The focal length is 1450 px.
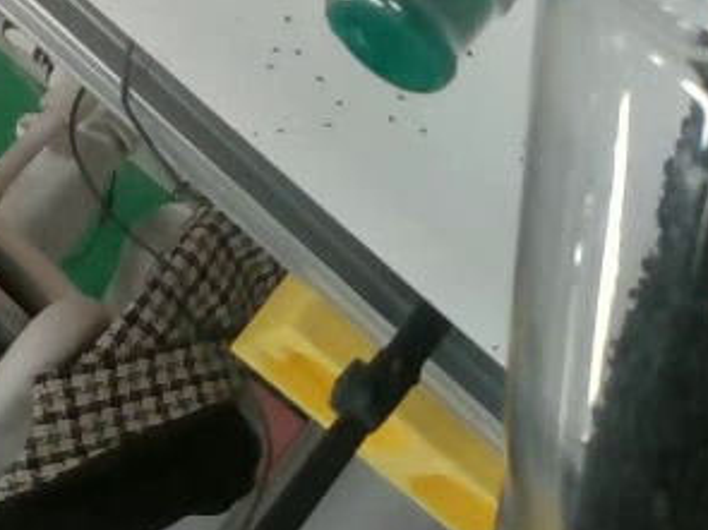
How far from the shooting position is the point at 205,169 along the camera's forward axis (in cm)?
94.7

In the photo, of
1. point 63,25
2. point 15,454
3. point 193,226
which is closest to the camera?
point 63,25

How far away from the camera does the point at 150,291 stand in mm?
1504

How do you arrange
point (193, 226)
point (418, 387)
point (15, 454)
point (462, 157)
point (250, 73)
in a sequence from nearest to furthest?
1. point (462, 157)
2. point (250, 73)
3. point (418, 387)
4. point (15, 454)
5. point (193, 226)

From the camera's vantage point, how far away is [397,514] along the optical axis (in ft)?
6.959

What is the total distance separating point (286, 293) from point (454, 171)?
0.480 meters

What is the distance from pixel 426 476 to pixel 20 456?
0.504 metres

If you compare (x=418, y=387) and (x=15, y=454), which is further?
(x=15, y=454)

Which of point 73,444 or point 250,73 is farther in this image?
point 73,444

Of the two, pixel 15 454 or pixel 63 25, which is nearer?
pixel 63 25

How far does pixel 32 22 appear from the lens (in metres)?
0.919

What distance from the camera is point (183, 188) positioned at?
241.0 cm

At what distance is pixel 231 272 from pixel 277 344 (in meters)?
0.533

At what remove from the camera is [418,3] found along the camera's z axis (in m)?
0.338

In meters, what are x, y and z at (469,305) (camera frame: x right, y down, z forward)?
(0.058, 0.020, 0.724)

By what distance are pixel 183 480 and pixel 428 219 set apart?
902 mm

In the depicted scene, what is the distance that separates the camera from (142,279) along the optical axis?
5.091ft

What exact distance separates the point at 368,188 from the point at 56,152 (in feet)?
3.752

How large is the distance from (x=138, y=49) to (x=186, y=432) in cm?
66.4

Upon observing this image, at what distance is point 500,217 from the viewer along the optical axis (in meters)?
0.625

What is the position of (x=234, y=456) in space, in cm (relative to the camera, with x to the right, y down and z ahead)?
(-12.7, 20.4, 154.1)

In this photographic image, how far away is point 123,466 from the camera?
146.9cm

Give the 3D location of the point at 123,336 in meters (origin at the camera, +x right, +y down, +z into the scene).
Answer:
(-0.230, 0.073, 1.480)
